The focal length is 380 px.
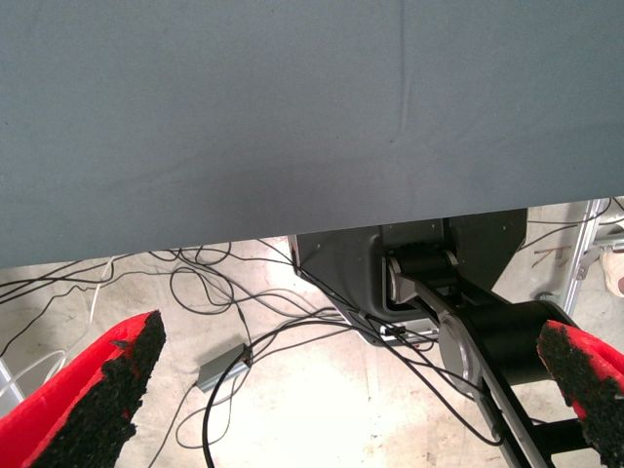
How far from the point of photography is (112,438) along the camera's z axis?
7.4cm

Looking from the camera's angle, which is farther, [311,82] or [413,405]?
[413,405]

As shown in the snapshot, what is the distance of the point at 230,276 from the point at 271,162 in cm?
103.5

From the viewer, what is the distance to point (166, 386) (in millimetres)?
1430

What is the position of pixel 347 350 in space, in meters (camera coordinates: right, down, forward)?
(0.110, 0.420, 1.439)

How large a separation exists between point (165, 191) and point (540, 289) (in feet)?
4.966

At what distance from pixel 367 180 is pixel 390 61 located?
86 millimetres

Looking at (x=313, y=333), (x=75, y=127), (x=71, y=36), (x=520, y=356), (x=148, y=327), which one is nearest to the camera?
(x=148, y=327)

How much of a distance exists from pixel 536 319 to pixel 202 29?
56.9cm

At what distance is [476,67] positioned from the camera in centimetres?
26.8

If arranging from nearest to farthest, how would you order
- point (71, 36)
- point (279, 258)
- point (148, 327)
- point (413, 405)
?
point (148, 327) < point (71, 36) < point (279, 258) < point (413, 405)

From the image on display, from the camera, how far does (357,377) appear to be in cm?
149.6

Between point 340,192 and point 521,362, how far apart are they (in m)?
0.416

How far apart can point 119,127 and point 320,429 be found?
1597mm

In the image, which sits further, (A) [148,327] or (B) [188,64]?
(B) [188,64]

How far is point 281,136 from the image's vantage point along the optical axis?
27.6 cm

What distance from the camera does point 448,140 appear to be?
0.289 meters

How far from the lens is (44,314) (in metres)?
1.236

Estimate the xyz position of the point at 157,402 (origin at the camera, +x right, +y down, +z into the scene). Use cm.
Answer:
(-62.1, 62.9, 145.7)

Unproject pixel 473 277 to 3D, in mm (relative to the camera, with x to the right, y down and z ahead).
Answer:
(416, 102, 1021)

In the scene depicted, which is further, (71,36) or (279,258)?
(279,258)

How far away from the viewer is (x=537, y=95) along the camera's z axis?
28.1 cm

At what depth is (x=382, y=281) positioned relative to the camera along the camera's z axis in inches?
38.84
